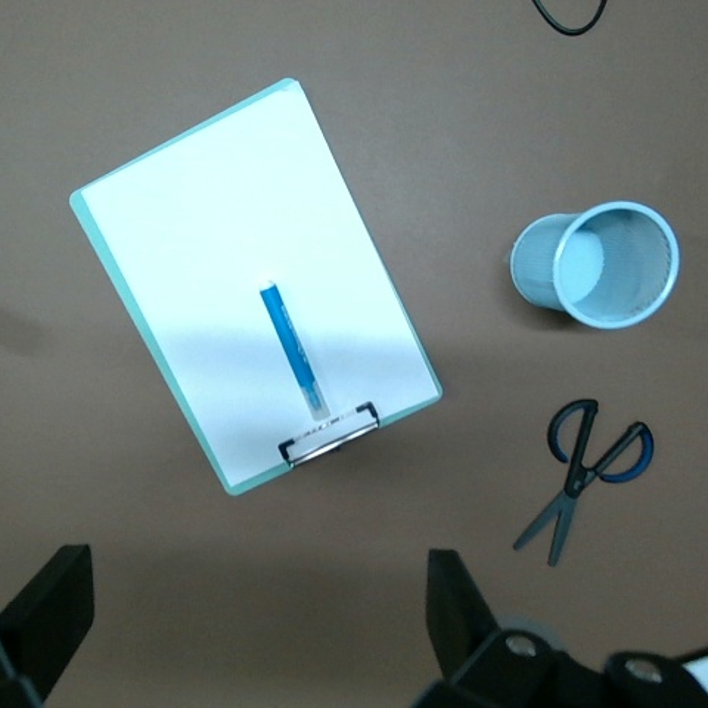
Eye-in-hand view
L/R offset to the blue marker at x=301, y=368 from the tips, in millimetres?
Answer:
right by 13 millimetres
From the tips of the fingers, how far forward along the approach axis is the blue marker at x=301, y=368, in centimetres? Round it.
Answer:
35 centimetres
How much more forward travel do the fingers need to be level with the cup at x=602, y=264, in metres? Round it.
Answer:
0.34 metres
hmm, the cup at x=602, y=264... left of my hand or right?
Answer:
right
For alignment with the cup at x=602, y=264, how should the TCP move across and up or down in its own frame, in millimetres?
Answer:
right by 272 millimetres, up by 100 millimetres
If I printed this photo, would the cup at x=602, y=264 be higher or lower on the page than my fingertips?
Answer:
higher
